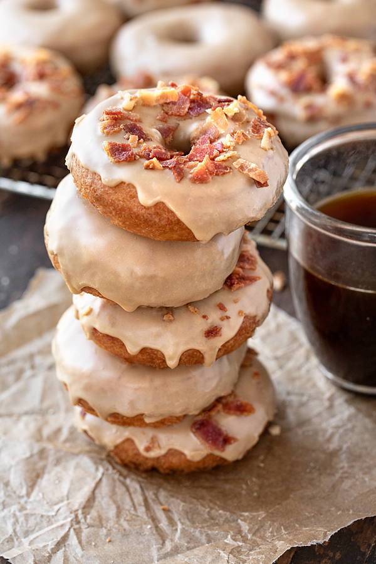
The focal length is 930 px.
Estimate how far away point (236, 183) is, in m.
0.323
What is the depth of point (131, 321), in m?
0.363
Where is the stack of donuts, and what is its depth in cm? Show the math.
Position in the image: (167, 274)
Opposite edges: (164, 471), (167, 86)
Apparent span = √((167 − 164)² + (471 − 86)²) = 385 px
Actual span ≈ 14.6 cm
Depth = focal length × actual span / apparent span = 930 × 14.6 / 385 = 35.3 cm
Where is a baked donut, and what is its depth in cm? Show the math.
Position in the image: (177, 162)
Opposite edges: (68, 153), (286, 172)
Apparent span = √((286 − 68)² + (172 − 153)²) = 219 px
Actual span ≈ 7.7 cm
Depth = focal length × actual span / apparent span = 930 × 7.7 / 219 = 32.7 cm
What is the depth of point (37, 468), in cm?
40.9
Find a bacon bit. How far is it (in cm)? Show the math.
Position in the image: (210, 433)
Opposite edges: (193, 420), (226, 445)
Apparent span = √((226 − 193)² + (445 − 420)²) = 41 px
Actual span ≈ 1.8 cm
Depth = focal length × actual span / apparent span = 930 × 1.8 / 41 = 40.8 cm
